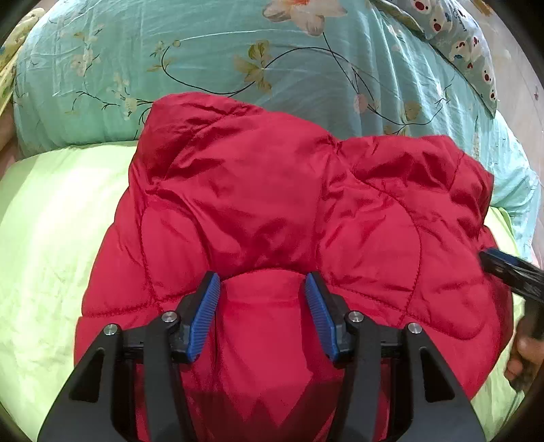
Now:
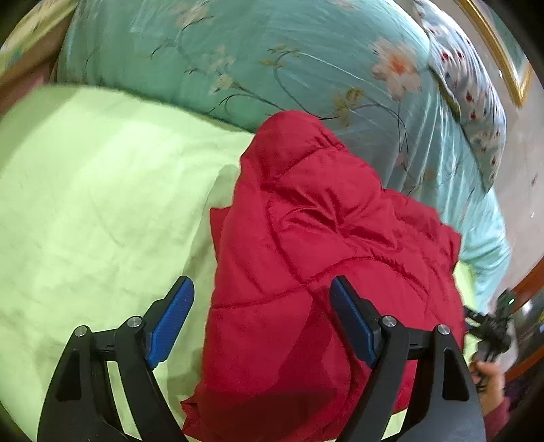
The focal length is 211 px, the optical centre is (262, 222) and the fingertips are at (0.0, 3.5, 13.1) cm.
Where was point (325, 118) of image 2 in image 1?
[238, 91]
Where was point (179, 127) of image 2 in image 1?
[107, 161]
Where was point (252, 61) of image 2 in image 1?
[142, 73]
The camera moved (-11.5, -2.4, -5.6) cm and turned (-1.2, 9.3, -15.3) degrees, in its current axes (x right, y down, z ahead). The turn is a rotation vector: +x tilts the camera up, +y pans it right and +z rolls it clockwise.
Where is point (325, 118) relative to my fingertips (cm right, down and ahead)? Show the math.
In image 1: (238, 91)
Lens distortion: too large to triangulate
Depth ≈ 28.0 cm
Right of the camera ≈ 9.5 cm
Down from the camera ≈ -15.7 cm
From the fingertips = (right, down, depth) − fingertips = (9.5, -15.7, 28.0) − (0.0, 3.5, 13.1) = (9.5, -19.2, 14.9) cm
Between the fingers? no
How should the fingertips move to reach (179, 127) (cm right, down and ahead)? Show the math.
In image 1: (107, 161)
Lens distortion: too large to triangulate
Depth ≈ 25.3 cm
Right of the camera ≈ -11.4 cm
Down from the camera ≈ -13.1 cm
From the fingertips = (right, down, depth) − fingertips = (-11.4, -13.1, 25.3) − (0.0, 3.5, 13.1) = (-11.4, -16.6, 12.2) cm
Between the fingers? no
